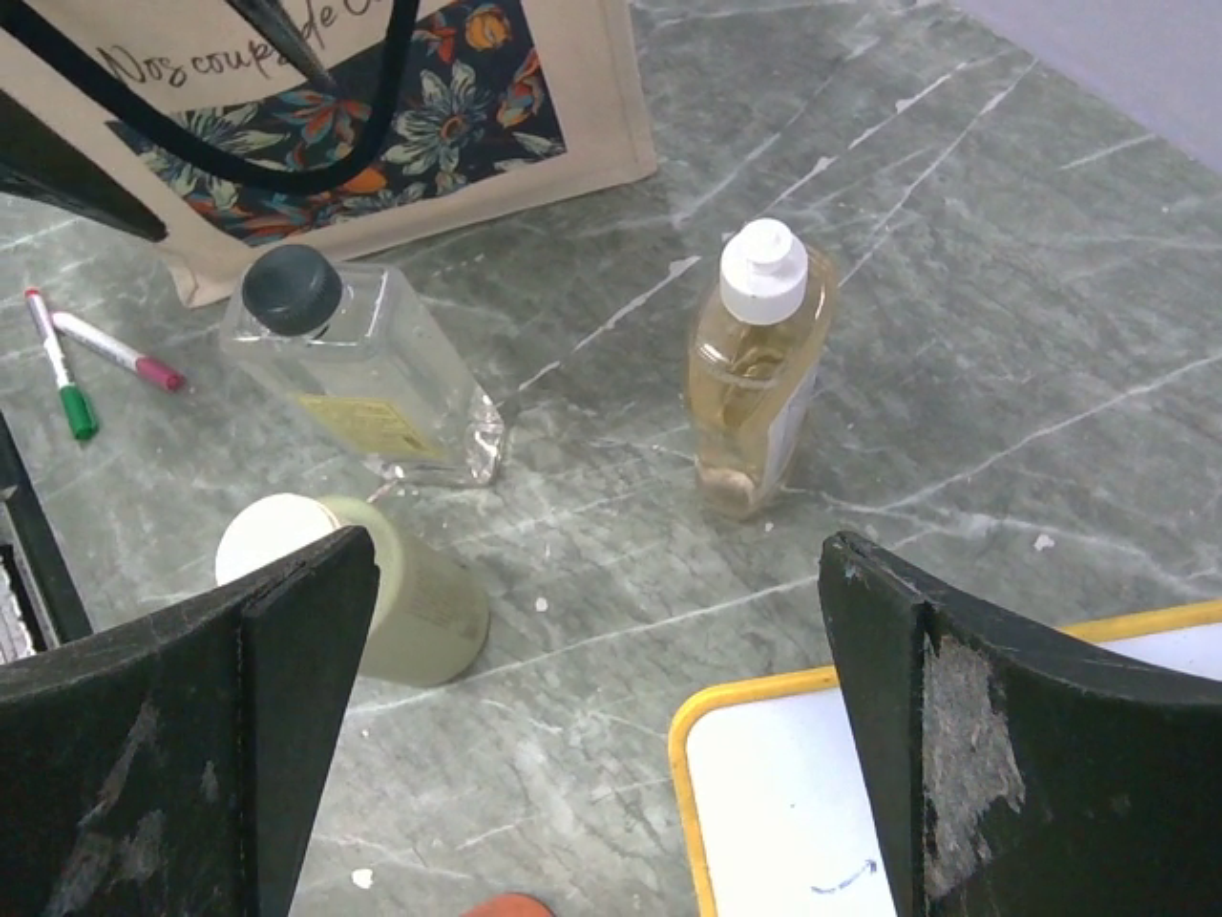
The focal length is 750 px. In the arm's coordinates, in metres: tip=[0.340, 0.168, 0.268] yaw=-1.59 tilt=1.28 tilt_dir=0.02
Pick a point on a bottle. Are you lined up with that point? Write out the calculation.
Bottle: at (346, 342)
Where the gripper would land if lowered straight down: (687, 677)
Error right in the picture: about -0.122 m
Error up in the picture: about 0.113 m
Picture right, in the arm's axes = (cos(yaw), sin(yaw)) = (cos(-1.59), sin(-1.59)) = (-0.019, -1.000)
Picture up, in the arm's axes = (-sin(yaw), cos(yaw)) = (1.000, -0.019)
Move = error right * picture right + error up * picture up = -0.122 * (-0.019, -1.000) + 0.113 * (1.000, -0.019) = (0.115, 0.120) m
New position = tip + move = (0.340, 0.168) + (0.115, 0.120) = (0.455, 0.288) m
Distance to move = sqrt(0.115^2 + 0.120^2) = 0.166 m
Lined up (within 0.02 m)? 0.166 >= 0.02, so no
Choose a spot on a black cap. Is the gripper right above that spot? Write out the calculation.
Black cap: at (291, 287)
Where the gripper would land if lowered straight down: (687, 677)
Error right in the picture: about -0.137 m
Error up in the picture: about 0.127 m
Picture right, in the arm's axes = (cos(yaw), sin(yaw)) = (cos(-1.59), sin(-1.59)) = (-0.019, -1.000)
Picture up, in the arm's axes = (-sin(yaw), cos(yaw)) = (1.000, -0.019)
Move = error right * picture right + error up * picture up = -0.137 * (-0.019, -1.000) + 0.127 * (1.000, -0.019) = (0.130, 0.135) m
New position = tip + move = (0.340, 0.168) + (0.130, 0.135) = (0.470, 0.303) m
Distance to move = sqrt(0.130^2 + 0.135^2) = 0.187 m
Lined up (within 0.02 m)? 0.187 >= 0.02, so no
